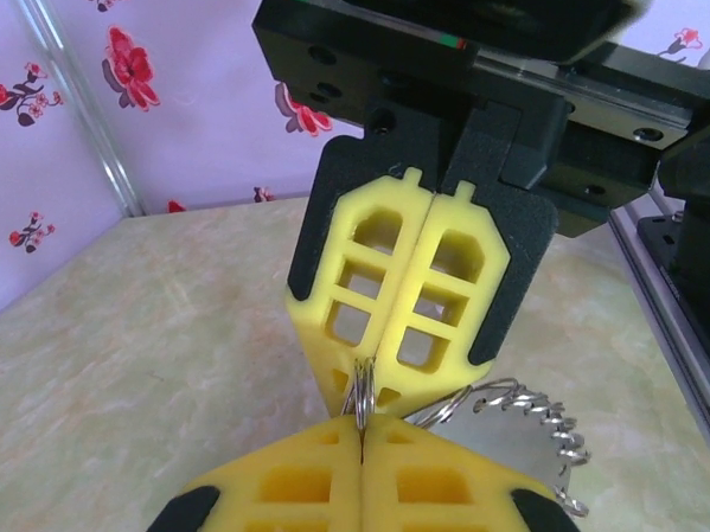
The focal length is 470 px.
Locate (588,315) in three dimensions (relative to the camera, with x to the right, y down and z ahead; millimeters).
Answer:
(182, 39, 360)

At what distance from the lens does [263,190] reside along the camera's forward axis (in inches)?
30.35

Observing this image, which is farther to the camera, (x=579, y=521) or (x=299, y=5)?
(x=579, y=521)

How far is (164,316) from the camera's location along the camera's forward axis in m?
0.494

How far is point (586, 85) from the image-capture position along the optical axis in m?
0.100

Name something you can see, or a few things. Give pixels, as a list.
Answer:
- thin wire ring (359, 397)

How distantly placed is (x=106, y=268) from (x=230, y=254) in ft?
0.614

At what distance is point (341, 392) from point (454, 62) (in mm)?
79

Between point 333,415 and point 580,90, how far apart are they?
0.093 meters

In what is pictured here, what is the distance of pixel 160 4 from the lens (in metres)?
0.642

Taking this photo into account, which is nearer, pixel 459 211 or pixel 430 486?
pixel 430 486

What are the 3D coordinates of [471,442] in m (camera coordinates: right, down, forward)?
(0.027, 0.041, 0.108)

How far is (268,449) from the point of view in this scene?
0.076 metres

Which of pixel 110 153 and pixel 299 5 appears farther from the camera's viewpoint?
pixel 110 153

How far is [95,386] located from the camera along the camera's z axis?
417mm

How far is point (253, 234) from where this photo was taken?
62.2 centimetres

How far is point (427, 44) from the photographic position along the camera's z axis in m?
0.097
